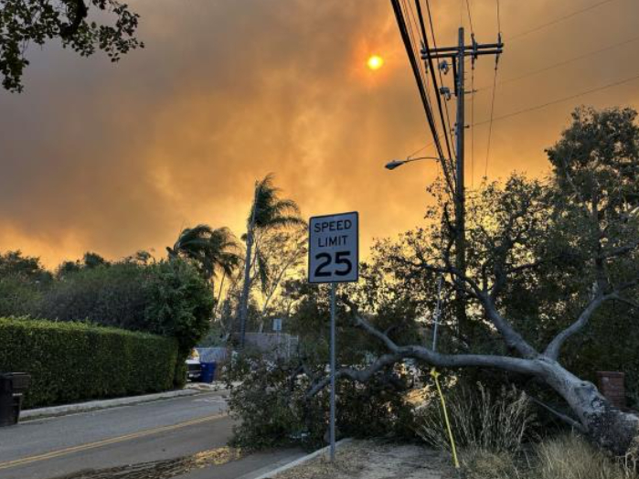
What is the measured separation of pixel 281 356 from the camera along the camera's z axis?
32.4 feet

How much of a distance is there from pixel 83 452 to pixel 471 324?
7469mm

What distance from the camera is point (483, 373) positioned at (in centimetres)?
876

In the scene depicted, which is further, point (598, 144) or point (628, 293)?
point (598, 144)

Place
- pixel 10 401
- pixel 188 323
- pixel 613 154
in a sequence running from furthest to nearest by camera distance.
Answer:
pixel 613 154
pixel 188 323
pixel 10 401

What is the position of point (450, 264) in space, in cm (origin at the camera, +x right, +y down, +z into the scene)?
(244, 47, 992)

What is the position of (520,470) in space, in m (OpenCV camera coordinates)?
(2.48, 2.85, 6.55)

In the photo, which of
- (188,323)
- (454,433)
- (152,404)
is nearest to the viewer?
(454,433)

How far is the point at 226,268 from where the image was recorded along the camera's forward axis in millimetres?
36346

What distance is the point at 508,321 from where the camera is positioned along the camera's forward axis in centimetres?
1009

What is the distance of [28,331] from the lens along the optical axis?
1349 cm

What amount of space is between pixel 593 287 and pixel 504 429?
452 cm

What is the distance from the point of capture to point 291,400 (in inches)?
365

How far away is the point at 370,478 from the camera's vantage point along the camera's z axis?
6635mm

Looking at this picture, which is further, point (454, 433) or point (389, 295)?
point (389, 295)

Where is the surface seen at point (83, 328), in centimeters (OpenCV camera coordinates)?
(-689, 260, 1551)

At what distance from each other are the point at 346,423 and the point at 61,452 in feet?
16.4

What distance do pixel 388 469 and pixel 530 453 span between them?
83.9 inches

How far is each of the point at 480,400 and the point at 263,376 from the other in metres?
3.75

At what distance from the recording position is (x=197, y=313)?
20.7 metres

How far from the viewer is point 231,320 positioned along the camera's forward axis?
52.3 meters

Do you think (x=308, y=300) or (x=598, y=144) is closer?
(x=308, y=300)

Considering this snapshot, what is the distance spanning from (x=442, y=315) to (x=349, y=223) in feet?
14.3
